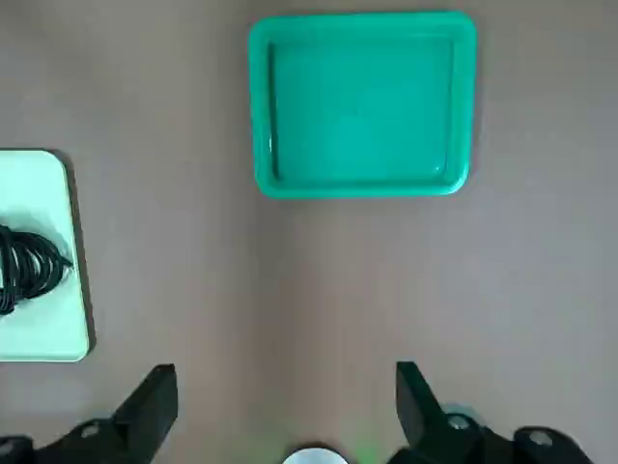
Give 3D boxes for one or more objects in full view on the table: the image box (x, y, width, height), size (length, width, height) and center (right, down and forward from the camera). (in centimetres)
- green plastic tray: [249, 12, 227, 186]; [33.3, 26.5, 2.3]; [8.1, -18.8, 57.5] cm

